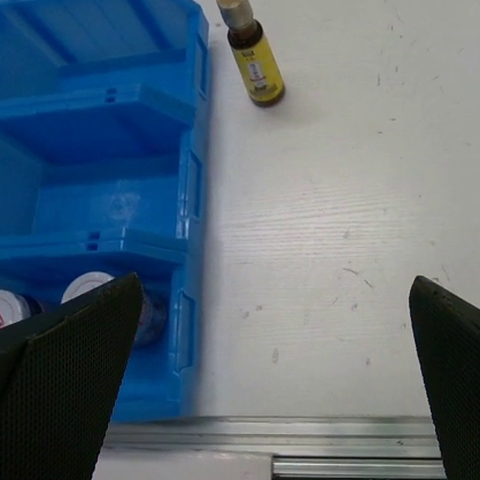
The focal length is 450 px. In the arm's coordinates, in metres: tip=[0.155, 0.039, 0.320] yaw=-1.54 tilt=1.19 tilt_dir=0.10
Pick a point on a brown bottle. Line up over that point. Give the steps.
Brown bottle: at (248, 40)
Going straight down, the gripper lands at: (340, 345)
Gap right in the picture ≈ -0.075 m
Gap up in the picture ≈ 0.284 m
Picture right, in the arm's axes = (cos(yaw), sin(yaw)) = (cos(-1.54), sin(-1.54)) = (0.031, -1.000)
Picture up, in the arm's axes = (-sin(yaw), cos(yaw)) = (1.000, 0.031)
Move = gap right × picture right + gap up × picture up = -0.075 × (0.031, -1.000) + 0.284 × (1.000, 0.031) = (0.282, 0.084) m
Goal = tip + move = (0.155, 0.039) + (0.282, 0.084) = (0.437, 0.123) m
Length of the move = √(0.282² + 0.084²) = 0.294 m
Lined up before moving (within 0.02 m)? 0.294 ≥ 0.02, so no
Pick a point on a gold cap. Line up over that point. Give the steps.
Gold cap: at (232, 2)
Going straight down, the gripper lands at: (340, 345)
Gap right in the picture ≈ -0.078 m
Gap up in the picture ≈ 0.289 m
Picture right, in the arm's axes = (cos(yaw), sin(yaw)) = (cos(-1.54), sin(-1.54)) = (0.031, -1.000)
Picture up, in the arm's axes = (-sin(yaw), cos(yaw)) = (1.000, 0.031)
Move = gap right × picture right + gap up × picture up = -0.078 × (0.031, -1.000) + 0.289 × (1.000, 0.031) = (0.287, 0.087) m
Goal = tip + move = (0.155, 0.039) + (0.287, 0.087) = (0.442, 0.126) m
Length of the move = √(0.287² + 0.087²) = 0.300 m
Lined up before moving (within 0.02 m)? 0.300 ≥ 0.02, so no
